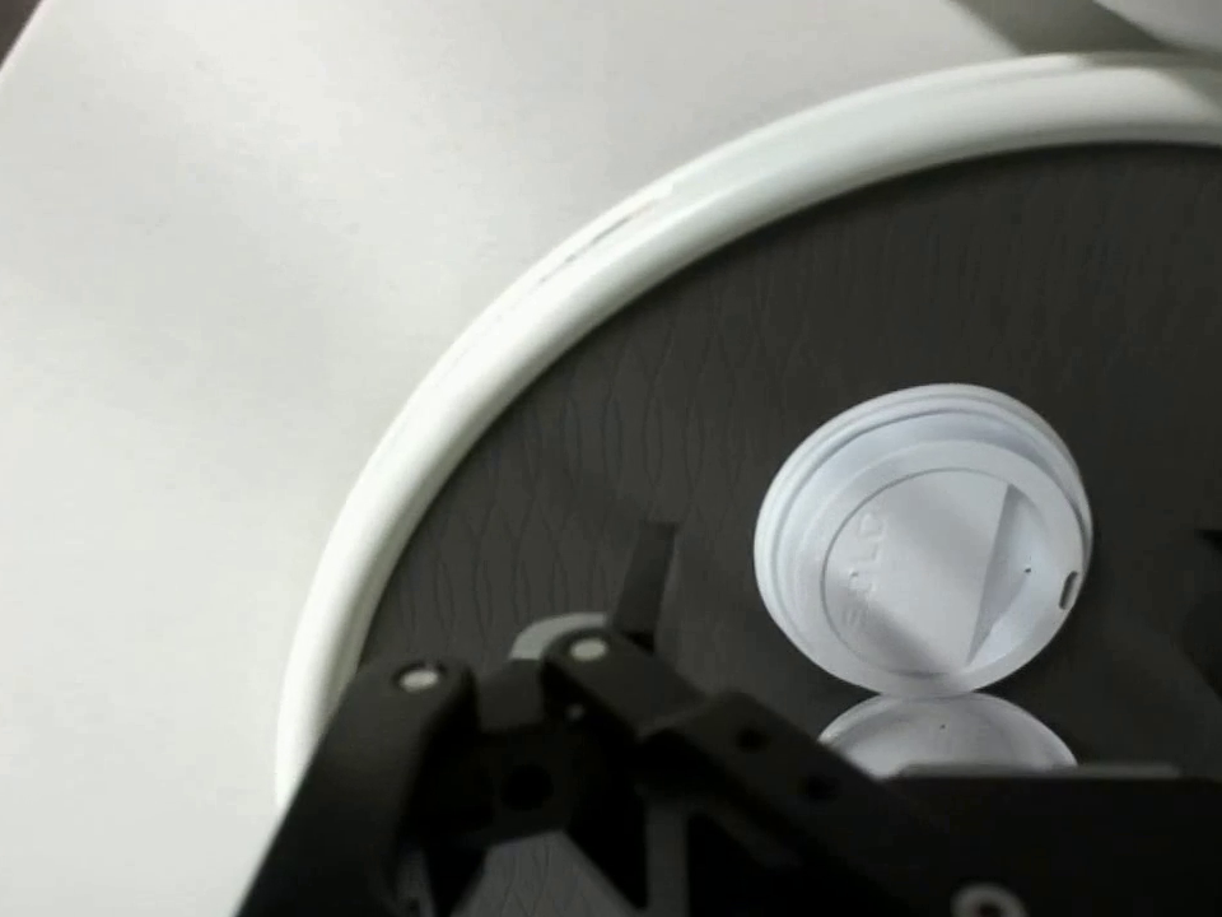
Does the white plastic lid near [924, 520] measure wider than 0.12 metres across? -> no
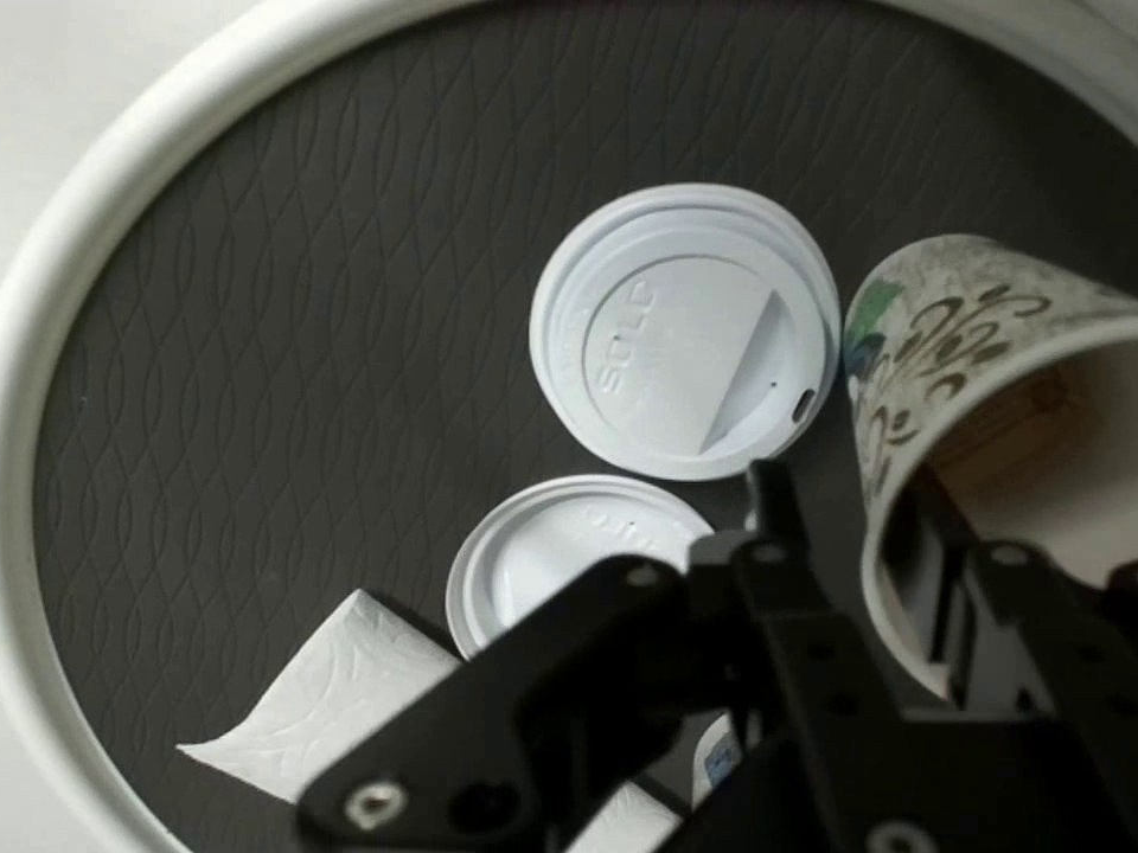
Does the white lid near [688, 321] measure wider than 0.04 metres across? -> yes
